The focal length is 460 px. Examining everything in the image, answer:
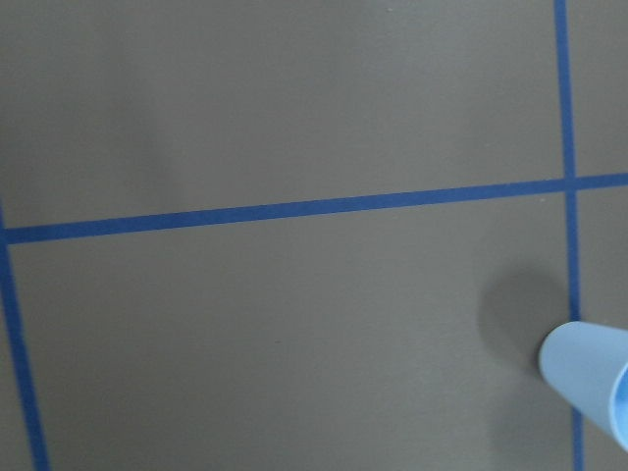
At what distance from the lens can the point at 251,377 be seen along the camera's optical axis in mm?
321

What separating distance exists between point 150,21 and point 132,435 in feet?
0.898

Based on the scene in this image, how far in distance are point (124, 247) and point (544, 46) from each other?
0.330 m

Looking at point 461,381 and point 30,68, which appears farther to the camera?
point 461,381

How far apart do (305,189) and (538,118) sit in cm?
18.3

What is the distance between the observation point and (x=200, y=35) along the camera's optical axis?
0.293 metres

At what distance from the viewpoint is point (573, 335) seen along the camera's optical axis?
33.3 cm

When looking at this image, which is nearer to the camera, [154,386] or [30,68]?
[30,68]

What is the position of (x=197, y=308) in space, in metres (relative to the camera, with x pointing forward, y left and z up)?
(0.310, 0.079, -0.048)

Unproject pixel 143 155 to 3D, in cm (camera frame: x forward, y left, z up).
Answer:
(29.4, 11.0, 5.3)

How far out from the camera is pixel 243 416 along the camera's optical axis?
32.3 centimetres

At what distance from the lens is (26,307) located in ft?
0.955

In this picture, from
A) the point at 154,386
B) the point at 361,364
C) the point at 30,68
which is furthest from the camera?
the point at 361,364

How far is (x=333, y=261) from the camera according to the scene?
32.3 cm

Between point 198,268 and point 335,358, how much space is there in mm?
117

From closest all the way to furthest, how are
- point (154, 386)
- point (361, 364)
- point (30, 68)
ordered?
1. point (30, 68)
2. point (154, 386)
3. point (361, 364)

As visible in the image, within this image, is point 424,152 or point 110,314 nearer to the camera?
point 110,314

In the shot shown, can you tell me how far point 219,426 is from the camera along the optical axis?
321mm

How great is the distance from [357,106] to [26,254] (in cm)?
23.7

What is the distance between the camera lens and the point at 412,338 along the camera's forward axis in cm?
33.9

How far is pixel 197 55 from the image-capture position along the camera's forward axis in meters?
0.293

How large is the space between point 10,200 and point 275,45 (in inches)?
7.67

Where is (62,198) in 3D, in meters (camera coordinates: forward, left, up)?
(0.288, 0.160, 0.025)
